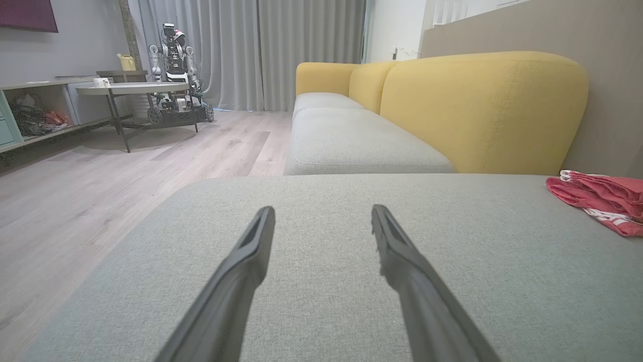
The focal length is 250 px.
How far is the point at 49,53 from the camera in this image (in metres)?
1.87

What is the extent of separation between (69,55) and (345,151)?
2.79 meters

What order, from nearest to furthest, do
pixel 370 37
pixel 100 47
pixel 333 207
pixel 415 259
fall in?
1. pixel 415 259
2. pixel 333 207
3. pixel 100 47
4. pixel 370 37

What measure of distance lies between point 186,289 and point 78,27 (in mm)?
3145

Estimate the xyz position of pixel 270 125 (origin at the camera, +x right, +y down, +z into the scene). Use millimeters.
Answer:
(-540, -522, 2673)

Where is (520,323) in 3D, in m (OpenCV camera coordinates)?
(0.208, 0.155, 0.244)

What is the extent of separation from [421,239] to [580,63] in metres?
0.89

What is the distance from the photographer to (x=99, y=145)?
75.52 inches

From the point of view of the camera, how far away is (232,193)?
0.48 m

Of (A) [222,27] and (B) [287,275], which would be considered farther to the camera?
(A) [222,27]

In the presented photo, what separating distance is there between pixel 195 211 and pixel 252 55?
11.499 feet

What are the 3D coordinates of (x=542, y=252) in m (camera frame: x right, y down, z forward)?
(0.308, 0.108, 0.327)

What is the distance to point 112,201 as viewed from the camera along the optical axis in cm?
117.4

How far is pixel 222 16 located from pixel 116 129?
1.99 m

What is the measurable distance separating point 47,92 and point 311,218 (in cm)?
249.8

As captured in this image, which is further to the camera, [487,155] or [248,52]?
[248,52]

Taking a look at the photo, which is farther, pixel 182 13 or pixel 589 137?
pixel 182 13

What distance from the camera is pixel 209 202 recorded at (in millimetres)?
454

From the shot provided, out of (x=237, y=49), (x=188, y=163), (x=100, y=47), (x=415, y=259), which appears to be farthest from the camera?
(x=237, y=49)

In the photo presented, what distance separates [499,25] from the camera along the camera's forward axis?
106.8 centimetres

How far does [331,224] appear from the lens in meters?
0.38

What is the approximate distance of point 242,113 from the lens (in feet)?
11.08

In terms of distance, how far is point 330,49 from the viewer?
3.46m
